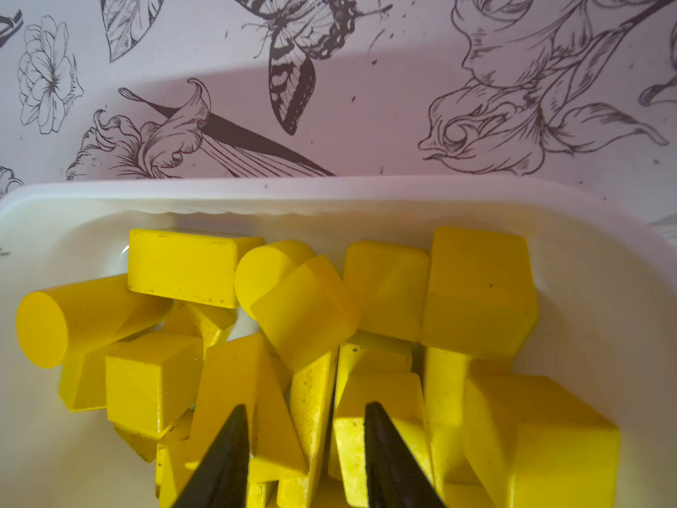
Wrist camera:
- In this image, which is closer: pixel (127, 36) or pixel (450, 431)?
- pixel (450, 431)
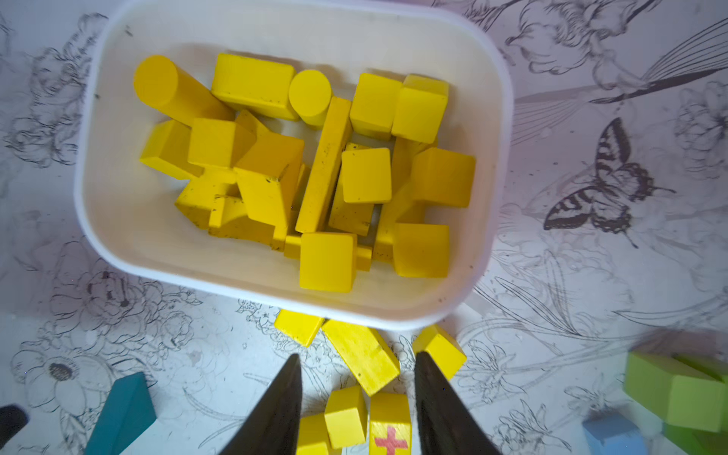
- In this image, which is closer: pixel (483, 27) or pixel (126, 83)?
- pixel (126, 83)
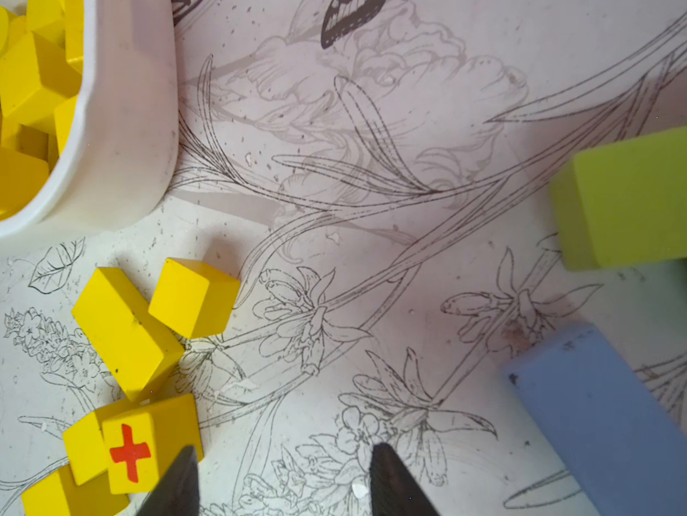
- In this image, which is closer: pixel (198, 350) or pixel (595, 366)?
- pixel (595, 366)
